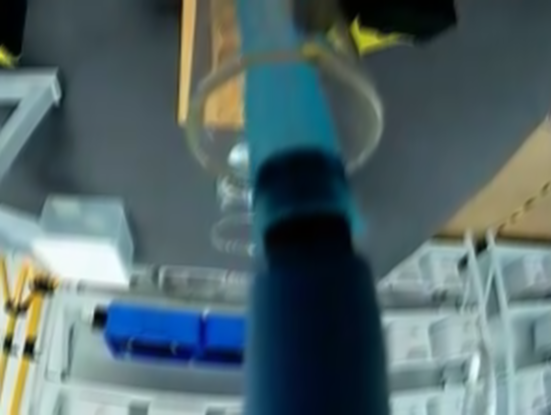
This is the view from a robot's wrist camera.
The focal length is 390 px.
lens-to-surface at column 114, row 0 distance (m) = 0.22
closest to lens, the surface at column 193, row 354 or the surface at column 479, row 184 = surface at column 479, row 184
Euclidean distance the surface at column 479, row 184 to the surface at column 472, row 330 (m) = 1.95
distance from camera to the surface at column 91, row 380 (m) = 1.85
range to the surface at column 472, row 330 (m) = 2.00
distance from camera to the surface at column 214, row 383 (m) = 2.06
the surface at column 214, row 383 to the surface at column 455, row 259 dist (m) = 1.65
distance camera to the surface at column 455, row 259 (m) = 2.33
